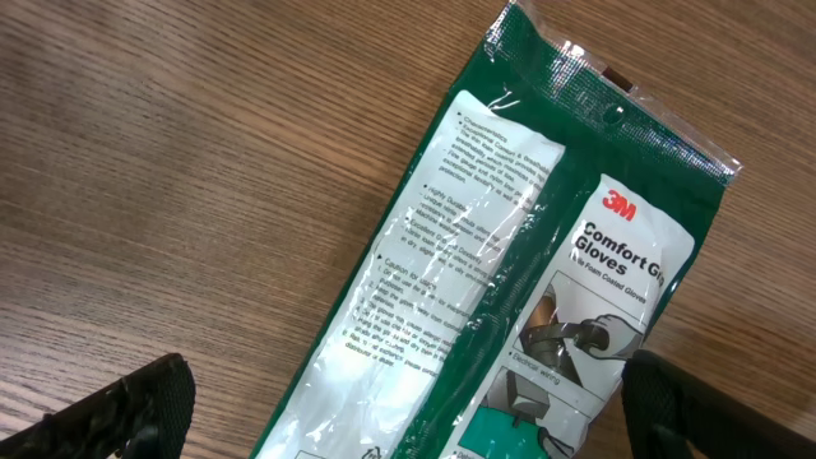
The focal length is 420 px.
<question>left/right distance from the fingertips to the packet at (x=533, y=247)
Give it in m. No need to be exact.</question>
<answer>Roughly 0.05m to the right.</answer>
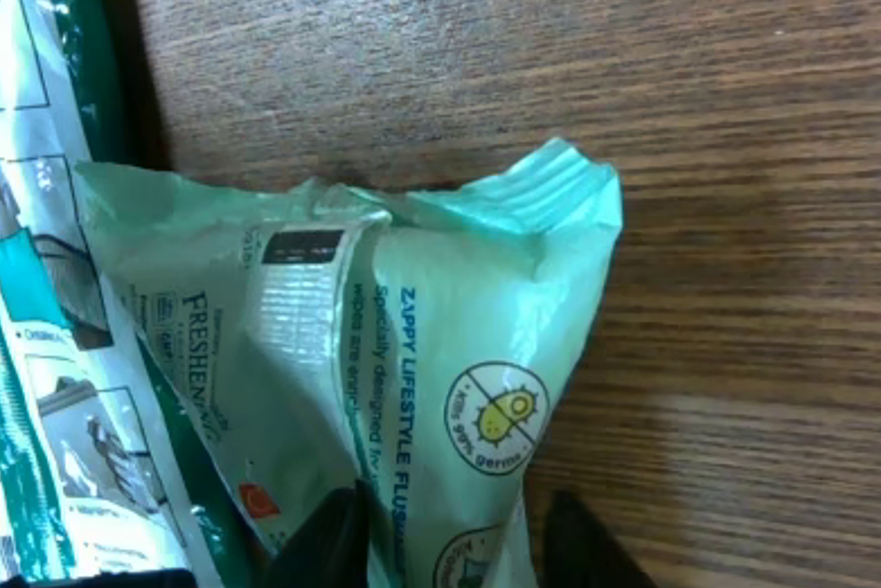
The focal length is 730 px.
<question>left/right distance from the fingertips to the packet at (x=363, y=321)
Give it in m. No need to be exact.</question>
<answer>Roughly 0.01m to the left.</answer>
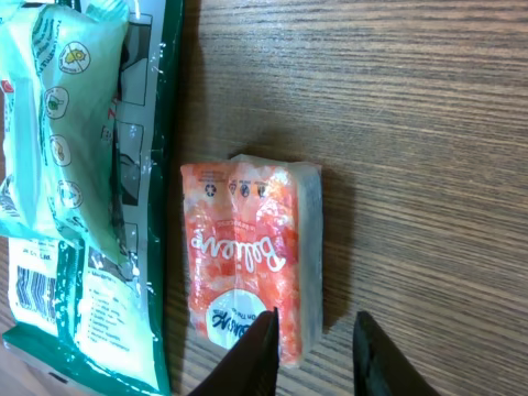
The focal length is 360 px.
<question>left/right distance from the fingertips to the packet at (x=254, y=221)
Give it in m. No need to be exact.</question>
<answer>Roughly 0.02m to the left.</answer>
